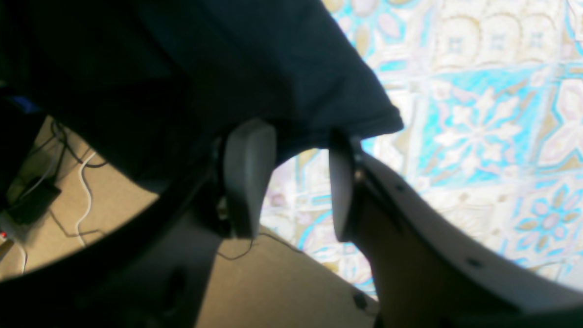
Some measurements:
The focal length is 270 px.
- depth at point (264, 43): 0.139 metres
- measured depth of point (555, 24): 0.169 metres
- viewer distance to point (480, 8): 0.161 metres
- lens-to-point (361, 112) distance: 0.154 metres
